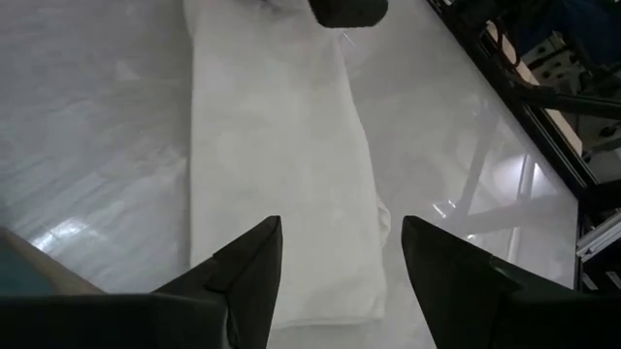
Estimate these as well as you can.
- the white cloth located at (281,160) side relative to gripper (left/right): Left.
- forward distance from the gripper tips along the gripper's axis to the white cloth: 13.5 cm.
